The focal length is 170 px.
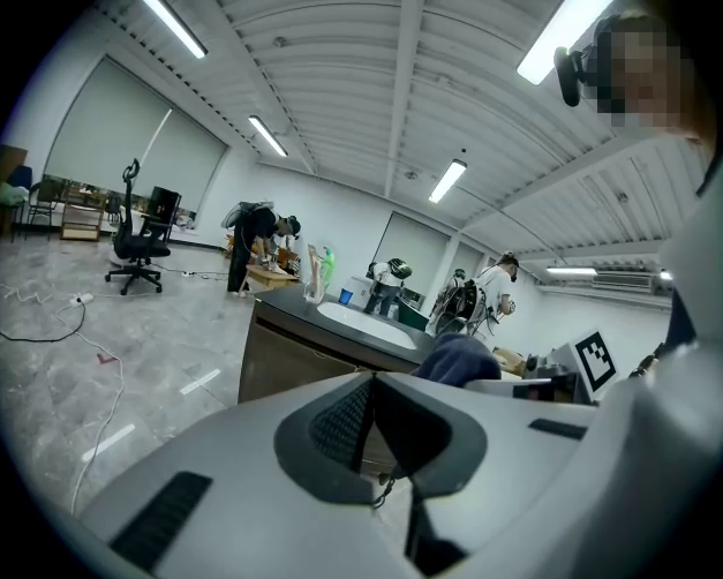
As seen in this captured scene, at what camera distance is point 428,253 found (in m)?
4.00

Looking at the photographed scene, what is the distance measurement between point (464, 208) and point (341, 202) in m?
2.71

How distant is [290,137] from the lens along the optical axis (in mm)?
2469

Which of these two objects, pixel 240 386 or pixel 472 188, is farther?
pixel 472 188

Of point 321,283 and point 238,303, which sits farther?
point 238,303

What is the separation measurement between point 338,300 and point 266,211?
1.84m

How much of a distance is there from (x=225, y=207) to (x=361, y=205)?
348.4 cm

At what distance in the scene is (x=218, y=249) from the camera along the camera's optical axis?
3.88 metres

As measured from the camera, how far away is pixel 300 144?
275.8 cm

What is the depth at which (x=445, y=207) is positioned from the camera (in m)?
3.33

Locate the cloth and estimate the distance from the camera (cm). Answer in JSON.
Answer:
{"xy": [457, 356], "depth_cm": 13.9}

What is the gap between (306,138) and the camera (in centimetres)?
264.9

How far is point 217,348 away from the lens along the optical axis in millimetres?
1094

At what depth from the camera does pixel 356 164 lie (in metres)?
3.07

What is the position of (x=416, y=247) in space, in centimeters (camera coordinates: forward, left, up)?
(400.4, -132.2, 101.2)

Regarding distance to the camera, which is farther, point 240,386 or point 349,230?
point 349,230

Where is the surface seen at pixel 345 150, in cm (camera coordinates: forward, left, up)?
(272.2, 31.4, 256.8)

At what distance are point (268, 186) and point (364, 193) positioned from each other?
2.53 m
